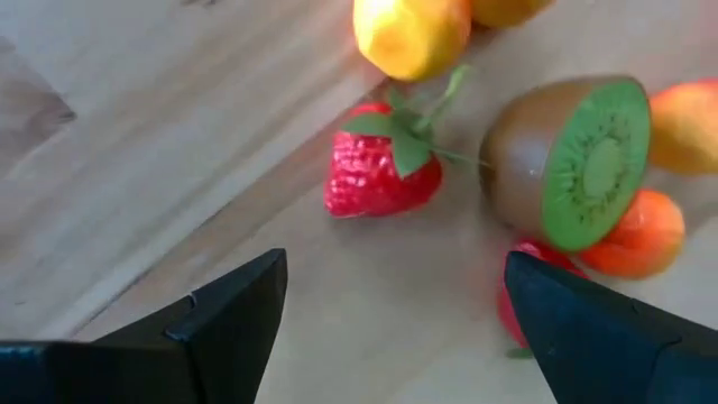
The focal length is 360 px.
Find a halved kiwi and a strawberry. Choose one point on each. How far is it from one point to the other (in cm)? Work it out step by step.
Halved kiwi: pixel (573, 157), depth ≈ 8.9 cm
Strawberry: pixel (376, 174), depth ≈ 9.1 cm
Offset across the image ≈ 4.9 cm
Depth offset = 9.1 − 8.9 = 0.2 cm
Straight-line distance = √(offset across the image² + depth offset²) = √(4.9² + 0.2²) = 4.9 cm
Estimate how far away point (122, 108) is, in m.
0.101
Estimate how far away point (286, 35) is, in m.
0.107
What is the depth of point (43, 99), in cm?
9.7
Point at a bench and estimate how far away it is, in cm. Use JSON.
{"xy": [136, 146], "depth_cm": 10.3}
